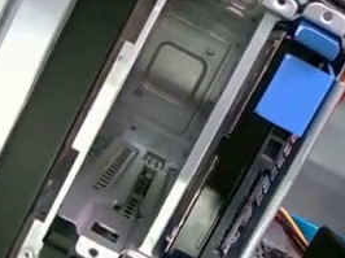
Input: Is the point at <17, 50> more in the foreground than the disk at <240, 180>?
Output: No.
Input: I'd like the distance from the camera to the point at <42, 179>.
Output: 19.0 cm.
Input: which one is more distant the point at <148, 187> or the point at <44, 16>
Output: The point at <44, 16>.
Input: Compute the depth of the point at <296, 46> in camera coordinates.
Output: 19.0 cm.
